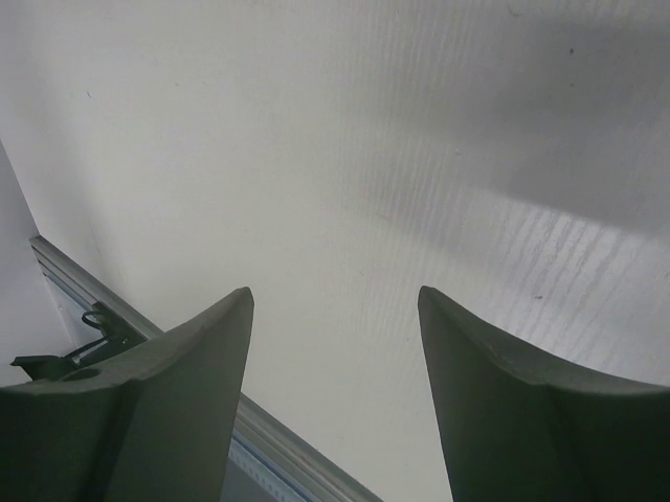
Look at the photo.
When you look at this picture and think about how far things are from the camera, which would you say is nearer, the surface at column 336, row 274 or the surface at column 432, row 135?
the surface at column 432, row 135
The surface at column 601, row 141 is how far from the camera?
around 0.152 m
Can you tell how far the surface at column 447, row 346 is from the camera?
around 0.114 m
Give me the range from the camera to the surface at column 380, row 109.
around 0.199 m
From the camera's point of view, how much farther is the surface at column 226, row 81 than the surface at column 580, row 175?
around 0.093 m
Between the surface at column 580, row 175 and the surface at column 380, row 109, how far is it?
around 0.093 m
